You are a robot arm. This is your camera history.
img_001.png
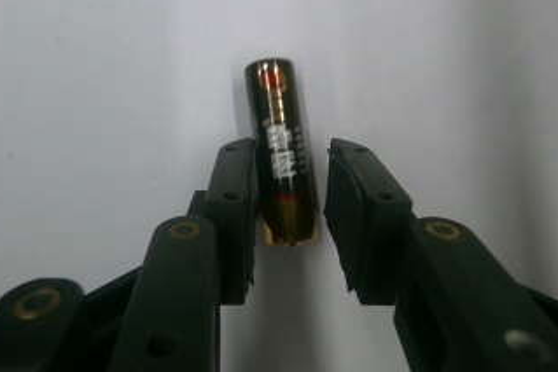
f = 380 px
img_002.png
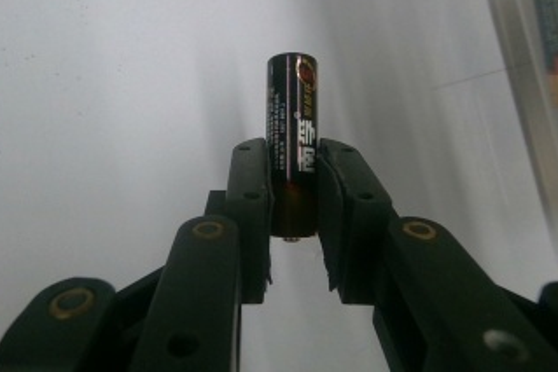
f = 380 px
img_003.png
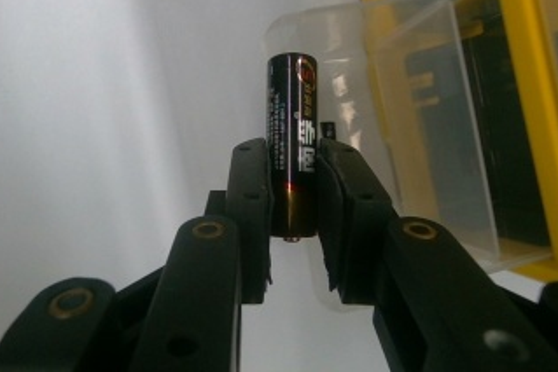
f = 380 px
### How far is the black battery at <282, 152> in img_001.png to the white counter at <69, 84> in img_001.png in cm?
7.2 centimeters

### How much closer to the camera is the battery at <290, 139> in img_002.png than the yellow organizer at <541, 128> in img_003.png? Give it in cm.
4.9 centimeters

